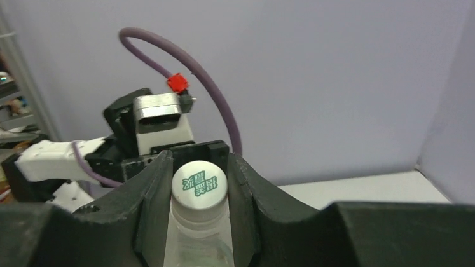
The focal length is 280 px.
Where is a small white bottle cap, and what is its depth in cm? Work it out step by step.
Location: (198, 181)
Opposite edges: (199, 160), (199, 227)
Apparent span = 227 − 160 = 67 px
Real span ≈ 3.4 cm
Depth = focal length × real span / apparent span = 280 × 3.4 / 67 = 14.2 cm
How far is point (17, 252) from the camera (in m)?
0.031
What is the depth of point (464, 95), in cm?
64.0
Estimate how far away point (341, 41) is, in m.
0.626
